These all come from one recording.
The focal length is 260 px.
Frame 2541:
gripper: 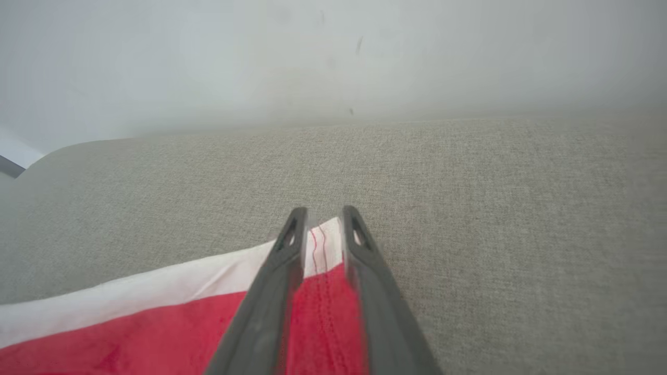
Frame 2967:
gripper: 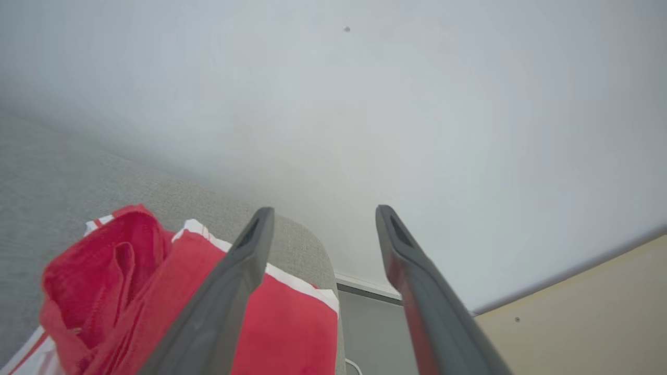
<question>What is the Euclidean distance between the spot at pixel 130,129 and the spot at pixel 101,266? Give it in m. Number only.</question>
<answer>0.294</answer>
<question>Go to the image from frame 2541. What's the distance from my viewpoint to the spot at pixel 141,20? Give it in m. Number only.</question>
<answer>0.331</answer>
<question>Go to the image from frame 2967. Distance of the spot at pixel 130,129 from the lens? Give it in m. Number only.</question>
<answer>0.368</answer>
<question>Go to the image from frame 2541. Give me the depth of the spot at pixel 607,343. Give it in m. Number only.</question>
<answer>0.088</answer>
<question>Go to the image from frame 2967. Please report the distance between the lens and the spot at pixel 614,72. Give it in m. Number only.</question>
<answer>0.344</answer>
